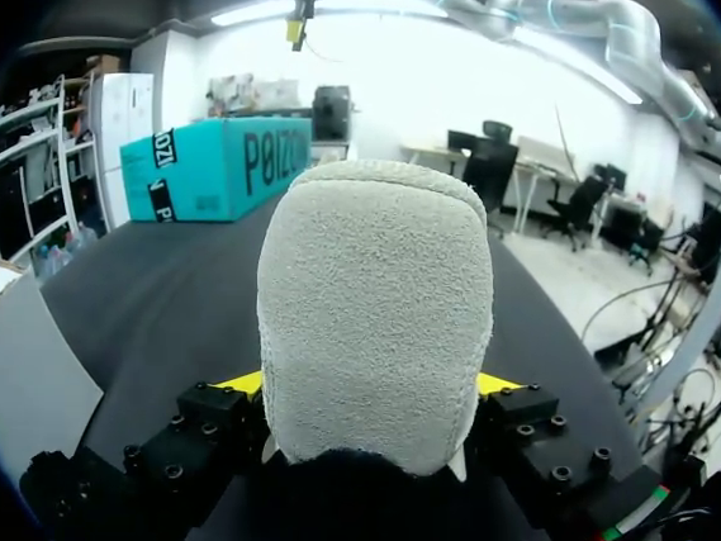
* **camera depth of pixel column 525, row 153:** 273 cm
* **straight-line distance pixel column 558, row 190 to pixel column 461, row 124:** 138 cm
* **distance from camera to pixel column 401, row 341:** 6 cm
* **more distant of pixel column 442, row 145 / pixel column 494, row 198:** pixel column 442, row 145
